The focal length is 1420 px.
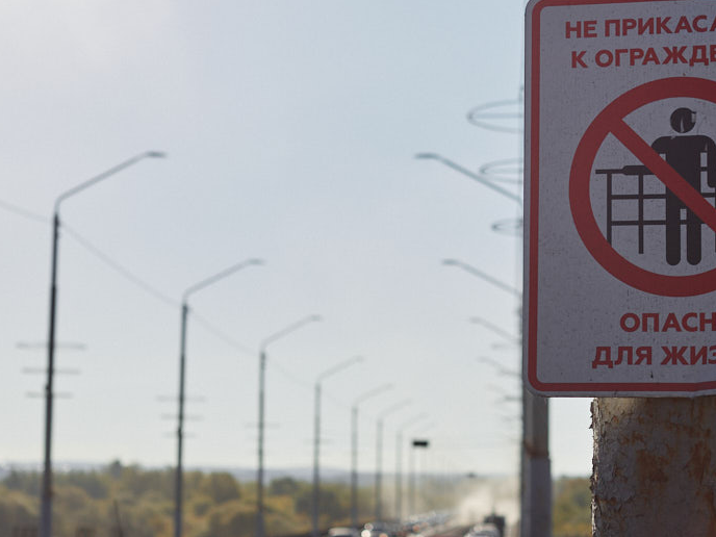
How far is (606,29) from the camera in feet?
8.30

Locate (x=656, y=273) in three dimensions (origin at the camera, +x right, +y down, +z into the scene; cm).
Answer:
(51, 1, 239)

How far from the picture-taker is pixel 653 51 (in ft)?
8.17

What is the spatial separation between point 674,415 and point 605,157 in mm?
461

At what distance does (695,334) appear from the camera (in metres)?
2.39

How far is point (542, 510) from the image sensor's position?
20767 millimetres

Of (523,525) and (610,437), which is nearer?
(610,437)

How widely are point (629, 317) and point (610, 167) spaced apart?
26cm

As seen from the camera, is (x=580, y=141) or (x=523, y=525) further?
(x=523, y=525)

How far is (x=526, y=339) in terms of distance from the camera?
98.3 inches

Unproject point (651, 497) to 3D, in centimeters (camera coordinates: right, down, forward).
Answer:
(50, 39, 238)

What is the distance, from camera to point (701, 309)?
2.38 meters

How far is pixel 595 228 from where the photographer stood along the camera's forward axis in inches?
95.3

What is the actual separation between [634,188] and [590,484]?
0.57 meters

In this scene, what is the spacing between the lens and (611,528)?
2.42 m

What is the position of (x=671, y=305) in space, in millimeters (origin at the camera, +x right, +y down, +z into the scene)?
(534, 63, 2385)

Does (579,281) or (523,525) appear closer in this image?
(579,281)

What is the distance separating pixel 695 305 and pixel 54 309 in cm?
3299

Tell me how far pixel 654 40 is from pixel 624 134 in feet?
0.63

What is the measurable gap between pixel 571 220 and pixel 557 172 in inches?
3.7

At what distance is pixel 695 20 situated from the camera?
2496mm
